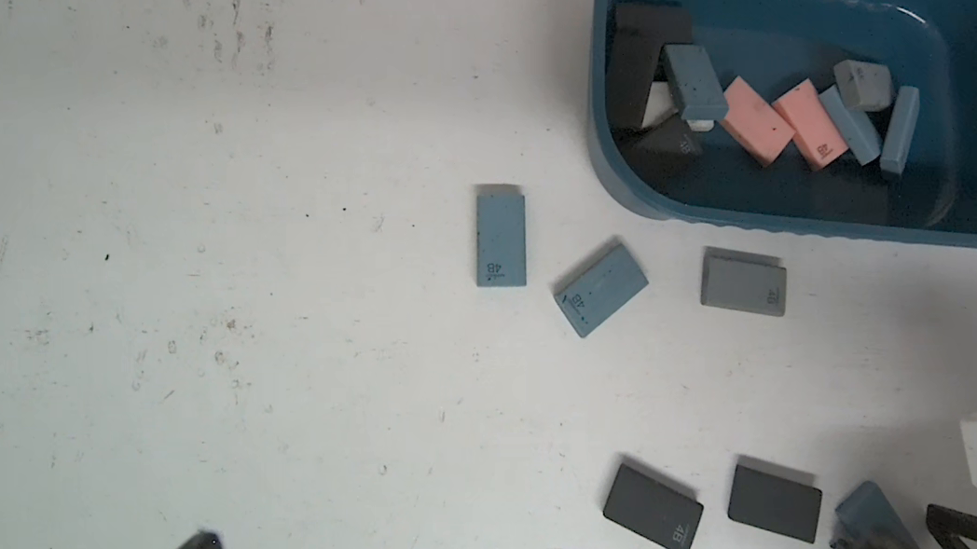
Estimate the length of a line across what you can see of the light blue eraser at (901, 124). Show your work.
True span ≈ 4.9 cm
Edge pixels: (889, 173), (912, 86)
Apparent span = √((912 - 889)² + (173 - 86)²) = 90 px
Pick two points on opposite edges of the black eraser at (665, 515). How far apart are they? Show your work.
True span ≈ 4.6 cm
Edge pixels: (611, 487), (695, 531)
Apparent span = √((695 - 611)² + (531 - 487)²) = 95 px
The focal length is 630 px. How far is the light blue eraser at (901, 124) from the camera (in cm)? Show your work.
Depth = focal length × true span / apparent span = 630 × 4.9 / 90 = 34.3 cm
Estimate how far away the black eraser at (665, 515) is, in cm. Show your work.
Depth = focal length × true span / apparent span = 630 × 4.6 / 95 = 30.5 cm
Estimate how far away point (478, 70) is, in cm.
34.5
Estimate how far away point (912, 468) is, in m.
0.340
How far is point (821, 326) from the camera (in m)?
0.347
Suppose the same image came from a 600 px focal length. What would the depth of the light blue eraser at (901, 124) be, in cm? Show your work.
Depth = focal length × true span / apparent span = 600 × 4.9 / 90 = 32.7 cm
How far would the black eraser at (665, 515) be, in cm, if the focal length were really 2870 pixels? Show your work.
Depth = focal length × true span / apparent span = 2870 × 4.6 / 95 = 139.0 cm
